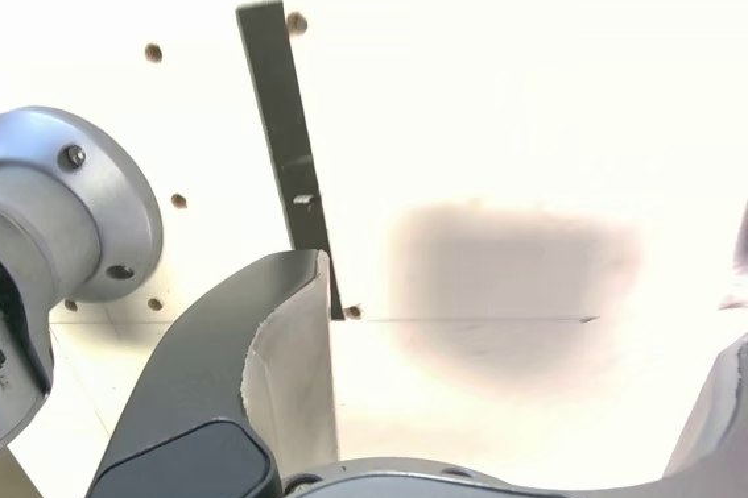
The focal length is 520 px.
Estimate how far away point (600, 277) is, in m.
0.229
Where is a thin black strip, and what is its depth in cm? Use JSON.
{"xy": [293, 146], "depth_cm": 22.7}
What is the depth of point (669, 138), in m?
0.193
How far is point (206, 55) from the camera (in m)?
0.213
